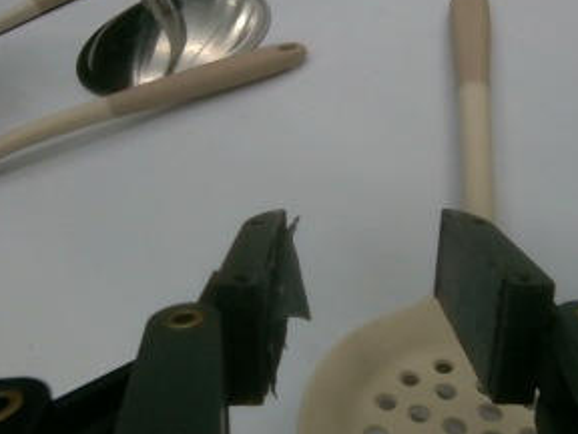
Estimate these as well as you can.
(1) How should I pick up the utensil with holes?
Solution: Grip it by its handle.
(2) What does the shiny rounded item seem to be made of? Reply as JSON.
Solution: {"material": "metal"}
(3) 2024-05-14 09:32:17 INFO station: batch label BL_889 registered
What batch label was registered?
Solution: The batch label registered was BL_889.
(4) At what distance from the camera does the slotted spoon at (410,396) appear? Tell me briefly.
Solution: The slotted spoon at (410,396) is at a depth of 13.3 centimeters.
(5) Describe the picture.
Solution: Dark gripper jaws are held over a white surface with a cream perforated utensil, other beige-handled utensils and a shiny metal piece.
